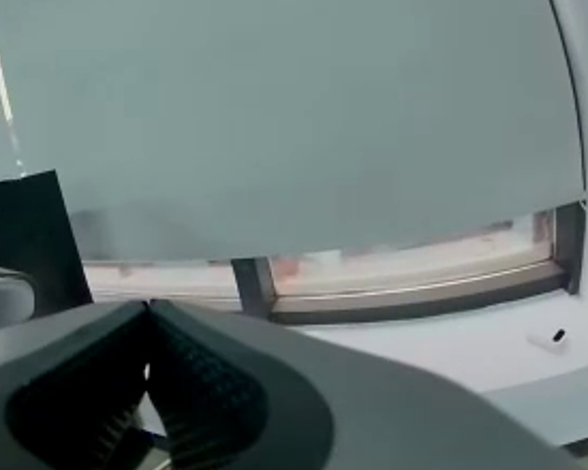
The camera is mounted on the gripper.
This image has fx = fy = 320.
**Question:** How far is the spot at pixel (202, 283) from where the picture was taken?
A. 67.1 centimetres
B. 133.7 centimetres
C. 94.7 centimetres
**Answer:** B

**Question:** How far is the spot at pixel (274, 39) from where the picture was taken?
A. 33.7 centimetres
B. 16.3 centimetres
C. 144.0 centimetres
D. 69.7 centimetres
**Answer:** D

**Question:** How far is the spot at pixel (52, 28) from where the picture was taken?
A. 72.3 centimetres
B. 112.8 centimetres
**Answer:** A

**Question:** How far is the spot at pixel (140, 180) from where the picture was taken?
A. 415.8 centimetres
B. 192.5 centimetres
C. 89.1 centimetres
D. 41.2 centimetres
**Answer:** C

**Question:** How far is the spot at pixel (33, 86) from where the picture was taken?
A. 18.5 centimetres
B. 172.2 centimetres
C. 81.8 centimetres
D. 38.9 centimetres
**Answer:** C

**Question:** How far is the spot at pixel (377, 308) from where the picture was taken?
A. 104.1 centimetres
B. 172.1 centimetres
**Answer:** A

